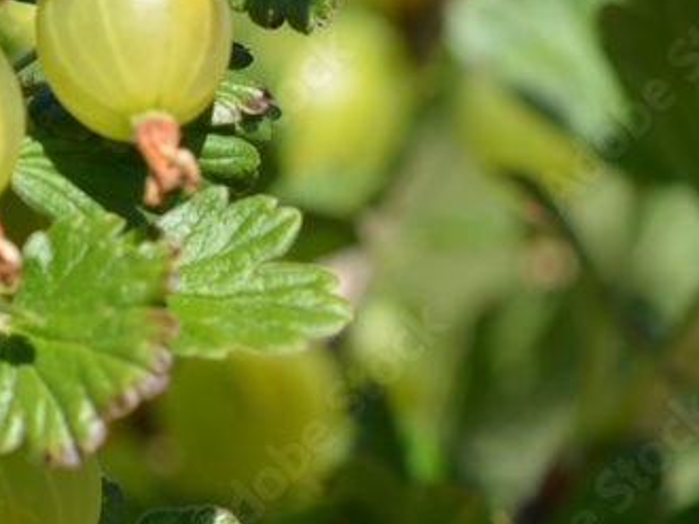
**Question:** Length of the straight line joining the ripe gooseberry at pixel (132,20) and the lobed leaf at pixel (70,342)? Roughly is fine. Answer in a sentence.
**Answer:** That's roughly 24 millimetres.

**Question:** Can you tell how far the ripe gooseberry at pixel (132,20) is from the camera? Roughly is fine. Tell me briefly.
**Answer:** Close to 210 millimetres.

